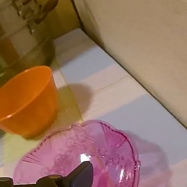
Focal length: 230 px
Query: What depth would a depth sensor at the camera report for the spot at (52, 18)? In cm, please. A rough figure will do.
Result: 79 cm.
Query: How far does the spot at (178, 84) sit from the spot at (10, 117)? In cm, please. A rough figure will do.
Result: 26 cm.
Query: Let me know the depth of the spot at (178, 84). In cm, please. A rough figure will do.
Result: 27 cm.
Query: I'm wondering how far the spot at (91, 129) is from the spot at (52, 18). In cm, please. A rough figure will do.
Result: 60 cm.
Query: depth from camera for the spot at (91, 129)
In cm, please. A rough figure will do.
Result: 31 cm.
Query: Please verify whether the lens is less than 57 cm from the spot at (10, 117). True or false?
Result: True.
